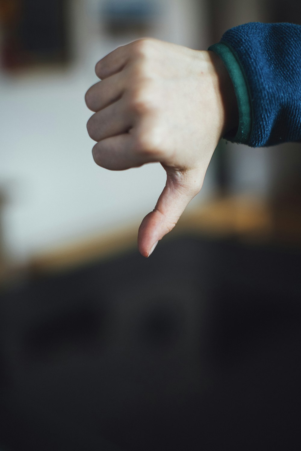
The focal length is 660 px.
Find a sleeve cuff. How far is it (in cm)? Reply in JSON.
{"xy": [238, 92], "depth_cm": 52.6}
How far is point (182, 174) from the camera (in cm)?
53.7
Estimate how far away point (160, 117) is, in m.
0.485
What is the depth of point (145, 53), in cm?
49.4
